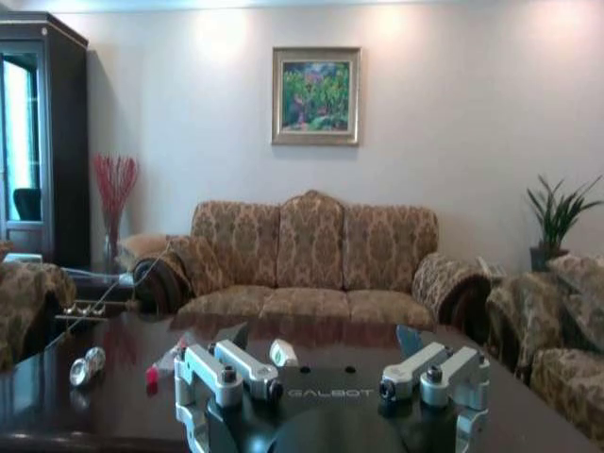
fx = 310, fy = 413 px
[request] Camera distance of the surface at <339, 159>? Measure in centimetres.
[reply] 285.1 centimetres.
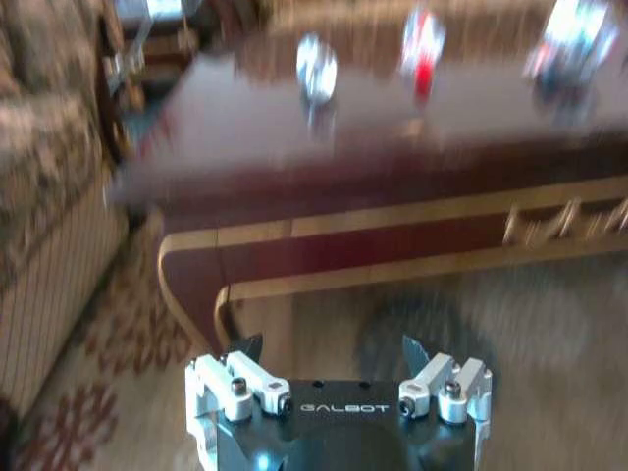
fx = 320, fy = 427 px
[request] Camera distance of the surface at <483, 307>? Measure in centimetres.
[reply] 89.2 centimetres.
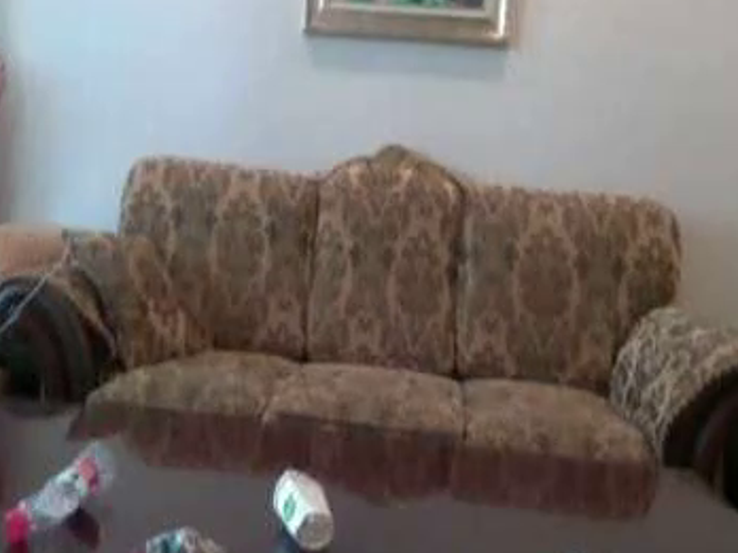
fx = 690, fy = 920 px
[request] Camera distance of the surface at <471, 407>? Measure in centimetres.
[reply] 210.1 centimetres.
